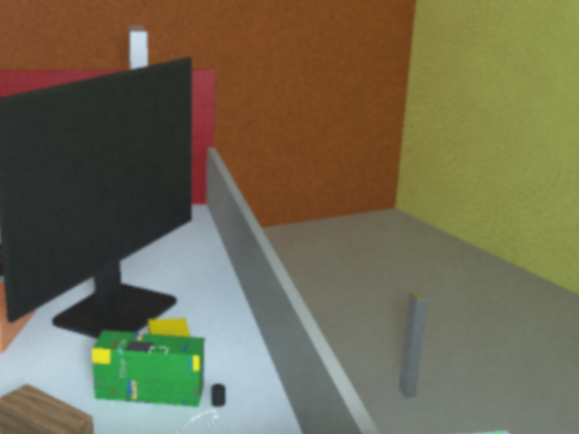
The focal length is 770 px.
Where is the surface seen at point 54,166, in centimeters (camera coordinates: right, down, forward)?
(-38.7, -8.4, 124.0)

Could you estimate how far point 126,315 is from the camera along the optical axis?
1.46 metres

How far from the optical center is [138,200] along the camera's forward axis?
1495 mm

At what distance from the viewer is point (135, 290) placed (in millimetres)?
1573

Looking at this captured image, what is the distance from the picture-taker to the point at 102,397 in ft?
3.93

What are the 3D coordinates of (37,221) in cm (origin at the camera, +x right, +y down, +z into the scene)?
(-41.0, 0.7, 122.2)

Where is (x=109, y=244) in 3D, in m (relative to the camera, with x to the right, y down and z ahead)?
(-0.340, 0.052, 1.426)

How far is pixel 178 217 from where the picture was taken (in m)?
1.66

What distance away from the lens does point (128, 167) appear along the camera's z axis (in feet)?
4.73

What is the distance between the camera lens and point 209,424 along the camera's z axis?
45.27 inches

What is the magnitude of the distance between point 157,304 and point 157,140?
32.8cm

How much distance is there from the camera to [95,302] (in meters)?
1.47

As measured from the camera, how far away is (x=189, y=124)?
1.63 meters
